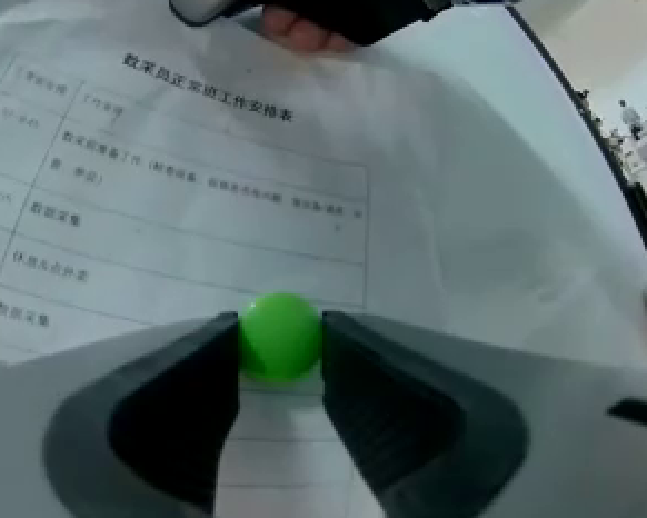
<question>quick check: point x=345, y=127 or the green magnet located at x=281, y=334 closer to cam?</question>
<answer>green magnet located at x=281, y=334</answer>
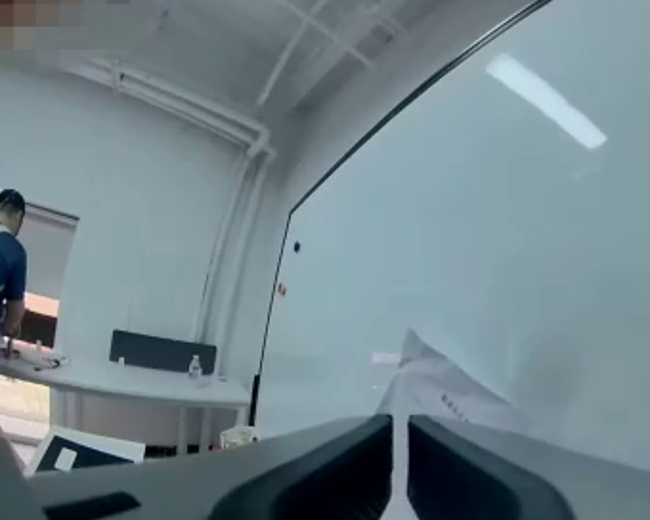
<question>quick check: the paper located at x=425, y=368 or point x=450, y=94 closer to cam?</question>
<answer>paper located at x=425, y=368</answer>
